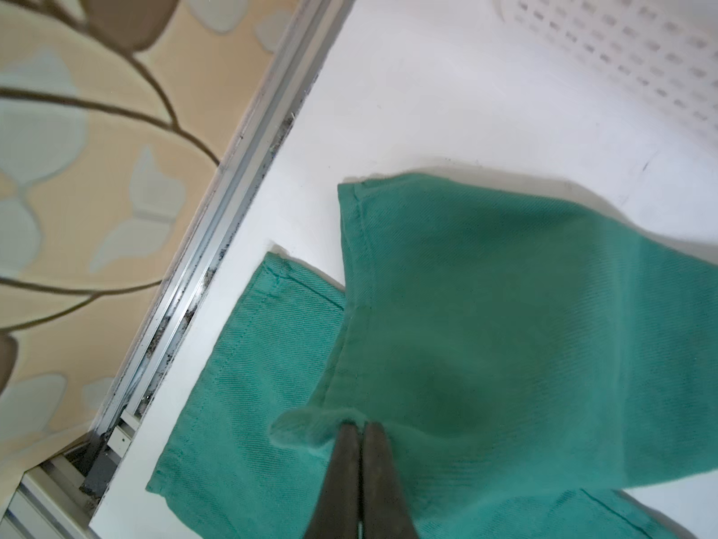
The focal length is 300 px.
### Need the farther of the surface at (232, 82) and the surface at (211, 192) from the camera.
Probably the surface at (211, 192).

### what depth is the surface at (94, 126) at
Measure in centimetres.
Approximately 18.6 cm.

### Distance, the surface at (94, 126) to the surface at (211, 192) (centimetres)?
Approximately 11.3 cm.

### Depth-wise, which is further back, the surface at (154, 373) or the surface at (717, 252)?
I think the surface at (154, 373).

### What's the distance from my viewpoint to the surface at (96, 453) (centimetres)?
Its depth is about 32.9 cm.

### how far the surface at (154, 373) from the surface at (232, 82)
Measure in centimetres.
approx 25.2 cm

